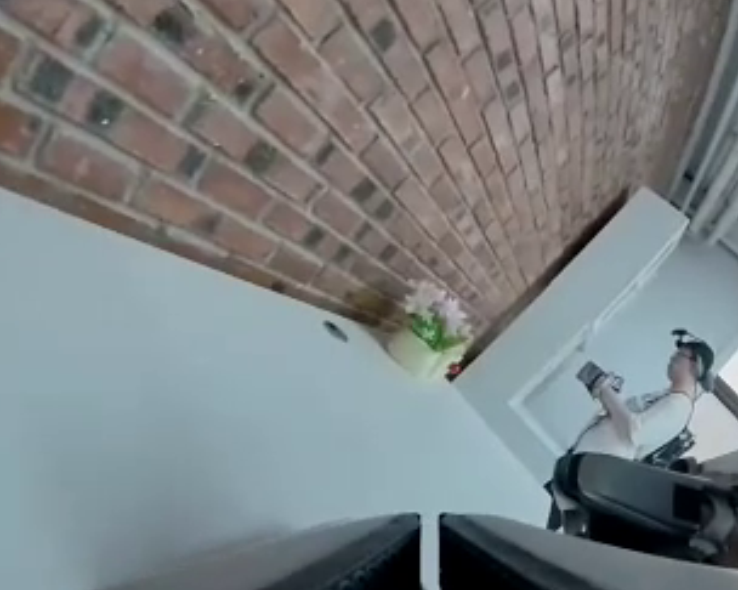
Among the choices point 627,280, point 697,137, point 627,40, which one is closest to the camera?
point 627,40

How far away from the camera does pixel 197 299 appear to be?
1.421ft

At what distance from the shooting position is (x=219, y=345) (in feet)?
1.30

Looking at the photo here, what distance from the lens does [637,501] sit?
0.446 feet

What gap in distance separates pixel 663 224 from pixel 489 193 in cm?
104.4

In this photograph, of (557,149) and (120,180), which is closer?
(120,180)

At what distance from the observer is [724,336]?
184.5cm

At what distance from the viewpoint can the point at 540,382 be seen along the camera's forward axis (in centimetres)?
155.3

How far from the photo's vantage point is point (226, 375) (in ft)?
1.19

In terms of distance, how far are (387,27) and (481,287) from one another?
2.929 feet

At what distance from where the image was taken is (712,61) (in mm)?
1006

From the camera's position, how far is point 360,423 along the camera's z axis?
47.4cm

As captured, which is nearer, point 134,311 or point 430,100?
point 134,311

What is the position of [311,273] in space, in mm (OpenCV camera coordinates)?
(-106, -41, 685)

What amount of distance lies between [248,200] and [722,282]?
120.60 inches

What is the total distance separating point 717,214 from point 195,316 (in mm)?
2808

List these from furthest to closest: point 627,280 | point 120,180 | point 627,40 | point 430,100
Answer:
point 627,280, point 627,40, point 430,100, point 120,180

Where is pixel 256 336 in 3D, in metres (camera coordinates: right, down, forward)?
(-0.146, 0.051, 0.469)

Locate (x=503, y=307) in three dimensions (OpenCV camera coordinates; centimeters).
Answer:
(56.1, 4.5, 145.4)

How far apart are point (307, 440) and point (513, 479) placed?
56.0 centimetres

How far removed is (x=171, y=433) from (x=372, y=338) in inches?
22.77

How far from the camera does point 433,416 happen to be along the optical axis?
0.69 metres
